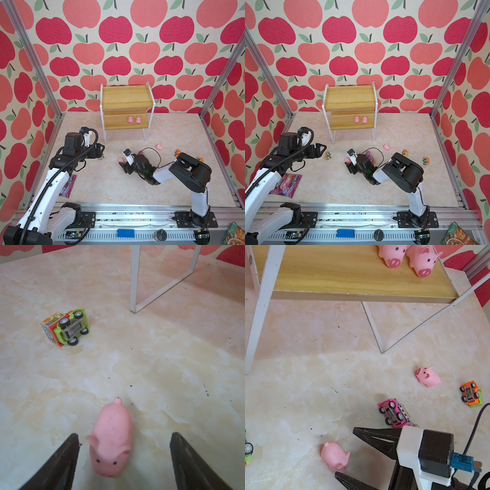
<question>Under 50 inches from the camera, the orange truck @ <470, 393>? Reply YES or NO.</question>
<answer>YES</answer>
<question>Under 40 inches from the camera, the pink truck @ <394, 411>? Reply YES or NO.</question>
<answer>YES</answer>
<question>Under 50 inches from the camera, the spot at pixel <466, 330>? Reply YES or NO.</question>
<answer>YES</answer>
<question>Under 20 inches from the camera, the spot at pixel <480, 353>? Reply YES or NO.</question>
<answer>NO</answer>
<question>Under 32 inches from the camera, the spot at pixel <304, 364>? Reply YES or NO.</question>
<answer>YES</answer>
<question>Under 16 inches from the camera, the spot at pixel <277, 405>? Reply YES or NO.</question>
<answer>YES</answer>
